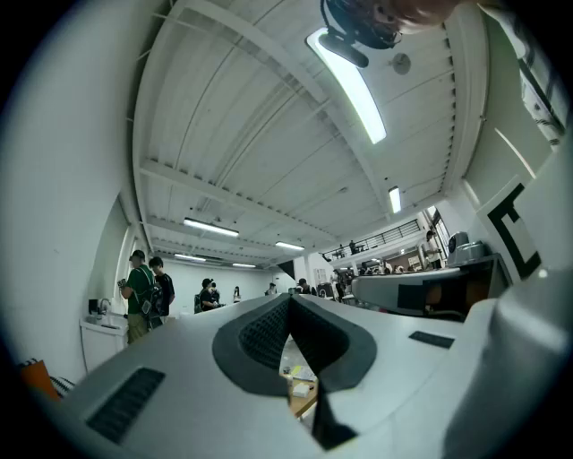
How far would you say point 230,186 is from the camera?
206.8cm

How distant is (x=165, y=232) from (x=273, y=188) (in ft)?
11.630

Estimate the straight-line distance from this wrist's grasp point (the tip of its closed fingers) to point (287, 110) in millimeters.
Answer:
1662

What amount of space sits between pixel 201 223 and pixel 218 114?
1955 millimetres

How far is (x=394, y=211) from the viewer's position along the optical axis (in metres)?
2.658

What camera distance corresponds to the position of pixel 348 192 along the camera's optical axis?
2.500 metres

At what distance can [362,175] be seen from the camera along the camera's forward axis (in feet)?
6.872

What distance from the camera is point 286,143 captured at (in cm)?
153.0

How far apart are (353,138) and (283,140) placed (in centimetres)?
85.4

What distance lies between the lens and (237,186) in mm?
2101

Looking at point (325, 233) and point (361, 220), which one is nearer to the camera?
point (361, 220)

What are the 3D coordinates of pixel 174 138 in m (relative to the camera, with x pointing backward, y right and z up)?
(-1.164, -1.365, 1.079)

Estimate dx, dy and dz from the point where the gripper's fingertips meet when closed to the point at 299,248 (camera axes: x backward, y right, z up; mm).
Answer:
(-4363, 385, -636)

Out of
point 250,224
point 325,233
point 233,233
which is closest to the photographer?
point 233,233

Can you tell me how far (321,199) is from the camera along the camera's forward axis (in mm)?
2649

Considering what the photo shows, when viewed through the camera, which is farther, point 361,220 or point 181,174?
point 361,220

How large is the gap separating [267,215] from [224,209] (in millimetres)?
903

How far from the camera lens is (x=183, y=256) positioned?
13.479ft

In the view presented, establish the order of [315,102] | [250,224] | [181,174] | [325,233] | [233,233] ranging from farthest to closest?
[325,233]
[250,224]
[233,233]
[181,174]
[315,102]

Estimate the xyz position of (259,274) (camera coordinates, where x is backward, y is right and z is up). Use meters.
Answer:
(-5.791, -1.269, -2.080)

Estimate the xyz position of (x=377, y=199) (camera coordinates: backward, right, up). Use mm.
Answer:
(-2770, 2072, 664)

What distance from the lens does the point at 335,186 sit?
2.338 m

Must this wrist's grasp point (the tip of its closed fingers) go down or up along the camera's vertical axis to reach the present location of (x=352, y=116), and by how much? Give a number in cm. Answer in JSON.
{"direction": "up", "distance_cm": 131.9}

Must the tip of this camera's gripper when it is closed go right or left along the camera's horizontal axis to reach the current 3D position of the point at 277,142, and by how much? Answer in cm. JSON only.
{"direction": "left", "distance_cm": 13.8}

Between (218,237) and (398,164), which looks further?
(218,237)

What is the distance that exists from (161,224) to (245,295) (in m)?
4.014

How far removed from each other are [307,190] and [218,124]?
169.4 cm
